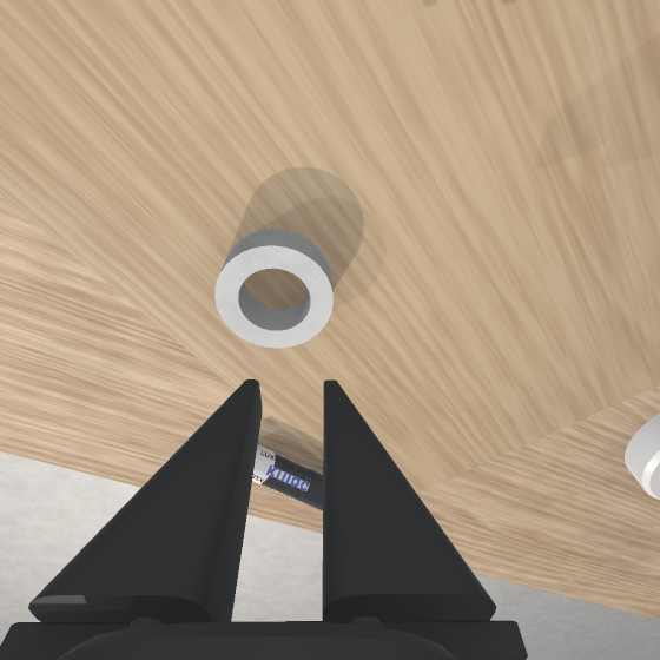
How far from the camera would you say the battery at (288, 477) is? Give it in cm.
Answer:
The camera is 25.5 centimeters from the battery at (288, 477).
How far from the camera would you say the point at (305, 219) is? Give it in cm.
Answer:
The camera is 18.0 centimeters from the point at (305, 219).
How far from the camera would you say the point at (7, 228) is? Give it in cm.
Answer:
The camera is 17.8 centimeters from the point at (7, 228).
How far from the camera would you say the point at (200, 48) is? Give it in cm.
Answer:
The camera is 14.4 centimeters from the point at (200, 48).
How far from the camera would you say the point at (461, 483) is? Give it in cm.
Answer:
The camera is 29.4 centimeters from the point at (461, 483).
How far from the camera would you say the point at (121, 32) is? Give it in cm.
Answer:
The camera is 14.0 centimeters from the point at (121, 32).
